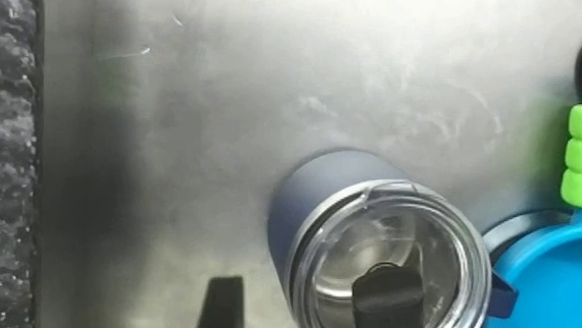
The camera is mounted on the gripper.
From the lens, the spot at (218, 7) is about 38 centimeters away.
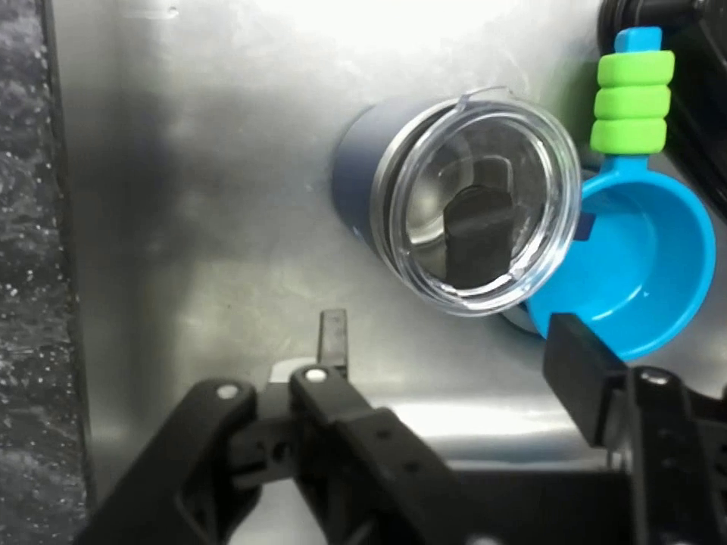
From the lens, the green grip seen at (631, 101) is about 29 centimeters away.
